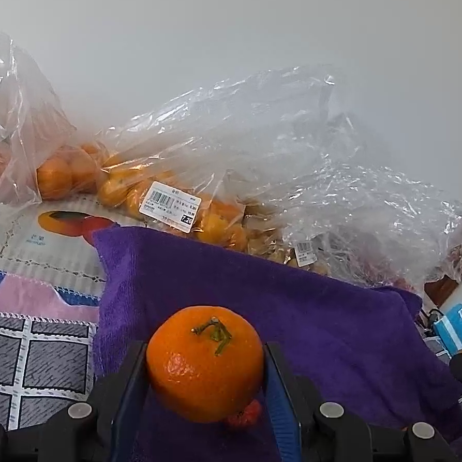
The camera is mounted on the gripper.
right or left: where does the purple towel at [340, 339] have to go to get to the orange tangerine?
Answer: Left.
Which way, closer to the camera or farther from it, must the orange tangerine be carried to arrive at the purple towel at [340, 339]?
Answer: Farther.
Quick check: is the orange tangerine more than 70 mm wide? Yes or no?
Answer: No.
